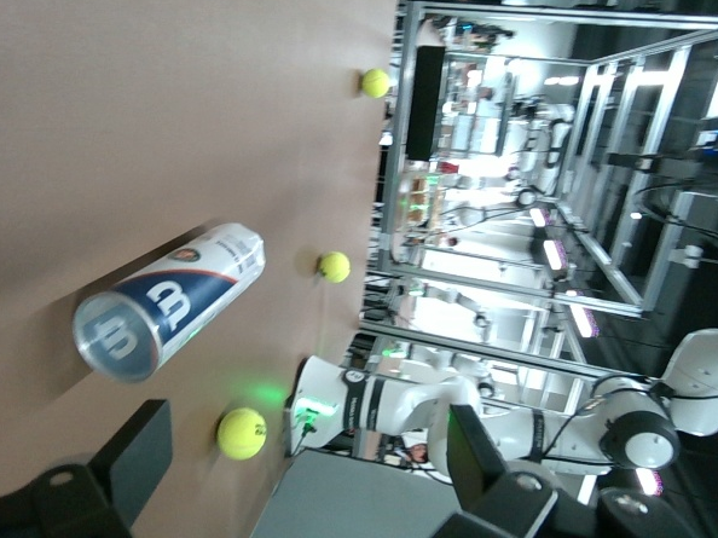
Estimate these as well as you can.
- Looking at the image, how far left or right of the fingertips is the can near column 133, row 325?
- 0.15 metres to the left.
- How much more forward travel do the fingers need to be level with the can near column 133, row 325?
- Around 0.19 metres.
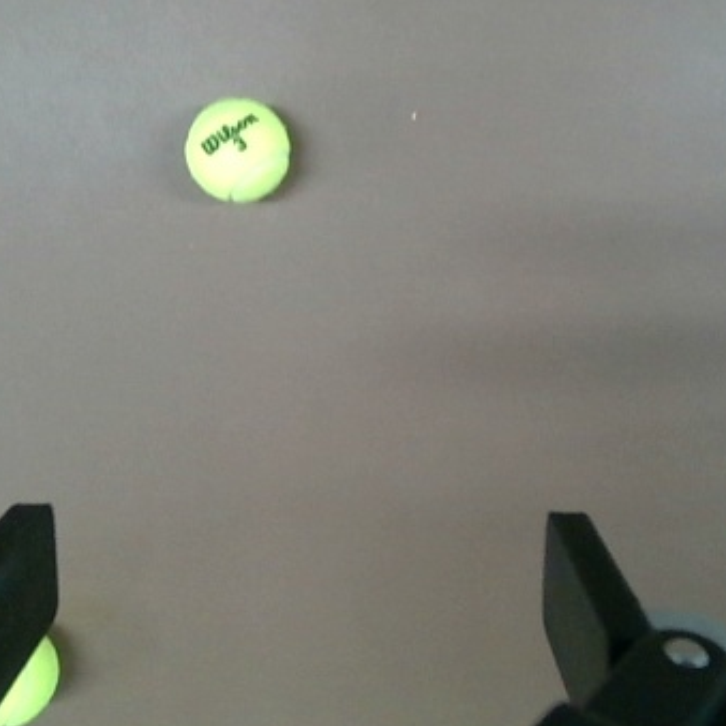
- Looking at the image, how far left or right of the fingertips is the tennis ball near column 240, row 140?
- 0.06 metres to the left.
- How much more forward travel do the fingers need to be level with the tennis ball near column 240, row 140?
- Around 0.37 metres.
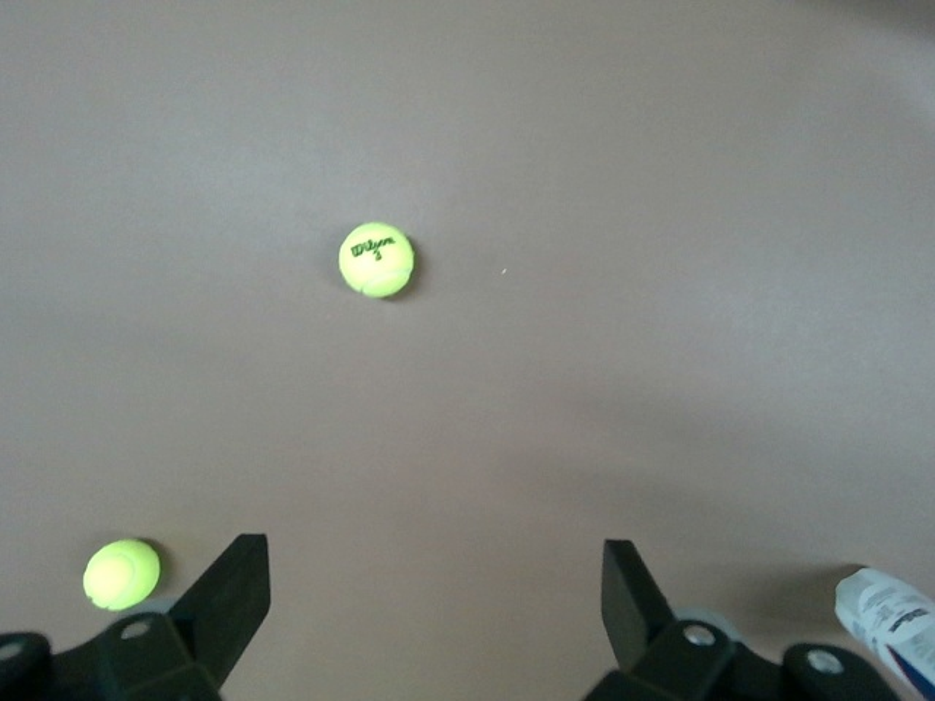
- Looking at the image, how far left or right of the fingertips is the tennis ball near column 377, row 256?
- 0.07 metres to the left.
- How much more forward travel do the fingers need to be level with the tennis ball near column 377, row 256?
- Around 0.35 metres.
